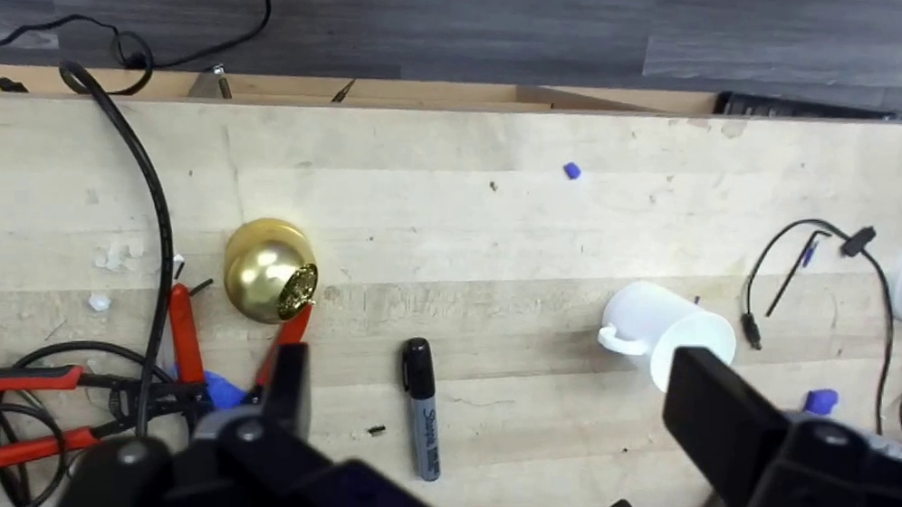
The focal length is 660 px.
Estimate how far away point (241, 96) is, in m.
1.191
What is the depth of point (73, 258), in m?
0.486
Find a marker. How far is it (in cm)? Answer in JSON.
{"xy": [417, 349], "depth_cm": 54.7}
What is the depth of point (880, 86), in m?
1.593
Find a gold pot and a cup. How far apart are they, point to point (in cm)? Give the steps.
Gold pot: at (272, 270), depth ≈ 44.7 cm
Cup: at (654, 322), depth ≈ 52.5 cm
Offset in the image plane ≈ 29.3 cm
Depth offset = 52.5 − 44.7 = 7.8 cm
Straight-line distance = √(offset in the image plane² + depth offset²) = √(29.3² + 7.8²) = 30.3 cm
